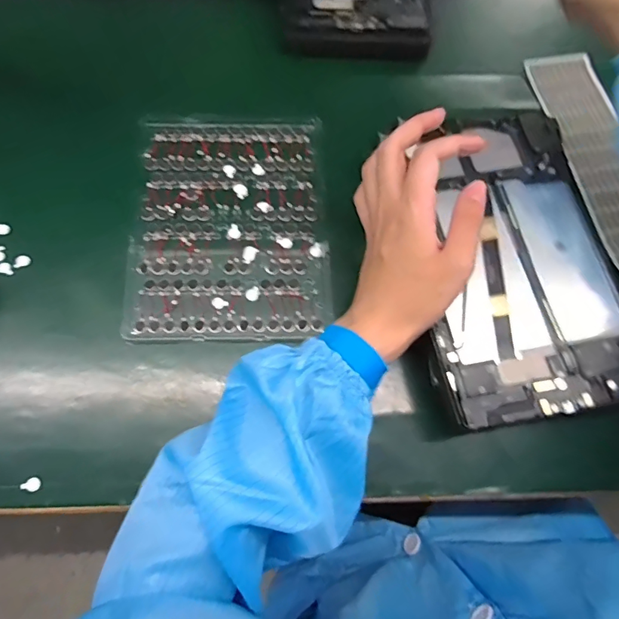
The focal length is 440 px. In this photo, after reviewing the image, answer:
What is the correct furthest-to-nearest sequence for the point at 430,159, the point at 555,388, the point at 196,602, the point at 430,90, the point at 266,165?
the point at 430,90
the point at 266,165
the point at 555,388
the point at 430,159
the point at 196,602

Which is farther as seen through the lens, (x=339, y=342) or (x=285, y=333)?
(x=285, y=333)

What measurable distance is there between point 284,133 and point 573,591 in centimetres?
40.2

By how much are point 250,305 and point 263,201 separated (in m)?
0.10

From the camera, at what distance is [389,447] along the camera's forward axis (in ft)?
1.14

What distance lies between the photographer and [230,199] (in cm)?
38.7

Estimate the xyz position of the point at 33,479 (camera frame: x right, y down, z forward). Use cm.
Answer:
(-20.2, 12.4, 30.4)

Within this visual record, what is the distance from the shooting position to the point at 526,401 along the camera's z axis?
0.32 m

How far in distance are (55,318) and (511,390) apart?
424 mm

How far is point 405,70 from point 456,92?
2.23 inches

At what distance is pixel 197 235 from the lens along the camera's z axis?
0.37 m

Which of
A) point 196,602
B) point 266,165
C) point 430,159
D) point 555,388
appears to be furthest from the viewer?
point 266,165

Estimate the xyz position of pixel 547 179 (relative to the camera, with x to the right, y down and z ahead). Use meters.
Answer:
(0.192, -0.107, 0.382)

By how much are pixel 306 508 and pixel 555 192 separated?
32.3 centimetres

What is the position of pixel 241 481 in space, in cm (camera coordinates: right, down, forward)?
(-4.1, 10.1, 25.7)

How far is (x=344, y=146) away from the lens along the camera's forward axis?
1.631 feet

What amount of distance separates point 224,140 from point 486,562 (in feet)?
1.36

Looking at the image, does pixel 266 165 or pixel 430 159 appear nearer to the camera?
pixel 430 159

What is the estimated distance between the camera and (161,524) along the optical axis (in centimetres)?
26.2

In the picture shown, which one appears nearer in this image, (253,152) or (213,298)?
(213,298)

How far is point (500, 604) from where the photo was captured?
0.31 metres

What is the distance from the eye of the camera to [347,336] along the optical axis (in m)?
0.30

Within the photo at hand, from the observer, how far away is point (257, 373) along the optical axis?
0.940 feet
